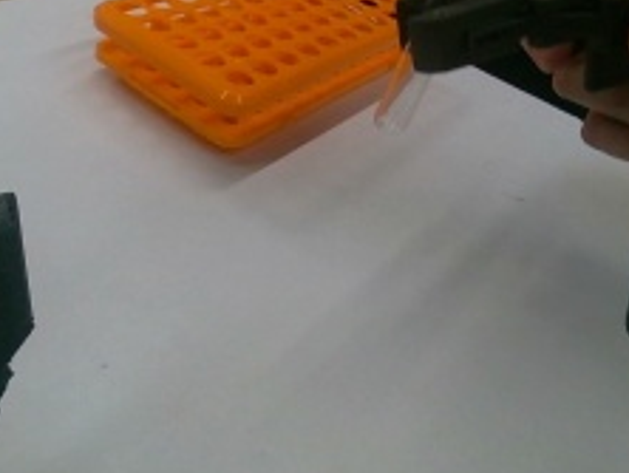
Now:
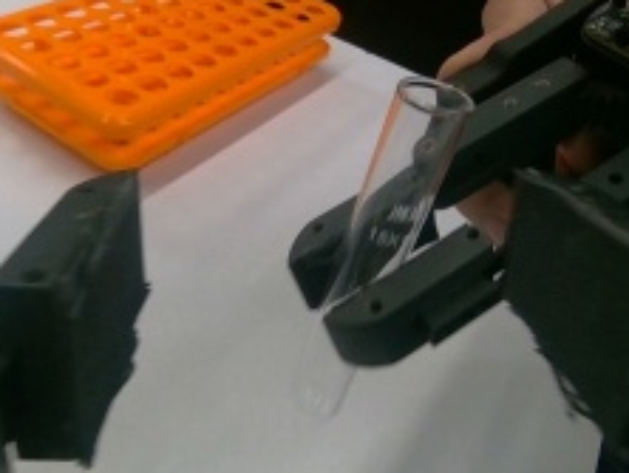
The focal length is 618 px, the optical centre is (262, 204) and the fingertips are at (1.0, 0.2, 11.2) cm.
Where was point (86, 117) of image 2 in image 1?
[204, 94]
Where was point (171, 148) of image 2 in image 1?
[275, 129]
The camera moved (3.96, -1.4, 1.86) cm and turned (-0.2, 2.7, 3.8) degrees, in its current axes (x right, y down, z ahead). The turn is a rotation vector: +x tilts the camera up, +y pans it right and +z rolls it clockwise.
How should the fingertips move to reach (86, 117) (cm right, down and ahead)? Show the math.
Same point in image 1: (204, 94)
Lens distortion: small
Corrected for the turn = (204, 94) rotated by (0.2, -2.7, -3.8) degrees = (167, 96)
Parallax in x = 167 - 86 = 81 px
Pixels from centre = 167 - 262 = -95 px
Depth = (focal length * move right - pixels from centre * move ahead) / parallax = (618 * 3.96 - (-95) * 1.86) / 81 = (2447.28 - (-176.7)) / 81 = 2623.98 / 81 = 32.4 cm
Right of the camera = (x - centre x) * depth / focal length = (86 - 262) * 32.4 / 618 = -9.2 cm
Down from the camera = (y - centre y) * depth / focal length = (117 - 204) * 32.4 / 618 = -4.6 cm
From the fingertips = (right, down, depth) - fingertips = (-9.2, -4.6, 32.4) - (1.0, 0.2, 11.2) = (-10.2, -4.8, 21.2) cm
Between the fingers? no
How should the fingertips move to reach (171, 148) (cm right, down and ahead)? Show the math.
Same point in image 1: (275, 129)
Lens distortion: small
Corrected for the turn = (275, 129) rotated by (0.2, -2.7, -3.8) degrees = (241, 127)
Parallax in x = 241 - 171 = 70 px
Pixels from centre = 241 - 262 = -21 px
Depth = (focal length * move right - pixels from centre * move ahead) / parallax = (618 * 3.96 - (-21) * 1.86) / 70 = (2447.28 - (-39.06)) / 70 = 2486.34 / 70 = 35.5 cm
Right of the camera = (x - centre x) * depth / focal length = (171 - 262) * 35.5 / 618 = -5.2 cm
Down from the camera = (y - centre y) * depth / focal length = (148 - 204) * 35.5 / 618 = -3.2 cm
From the fingertips = (right, down, depth) - fingertips = (-5.2, -3.2, 35.5) - (1.0, 0.2, 11.2) = (-6.2, -3.4, 24.3) cm
Between the fingers? no
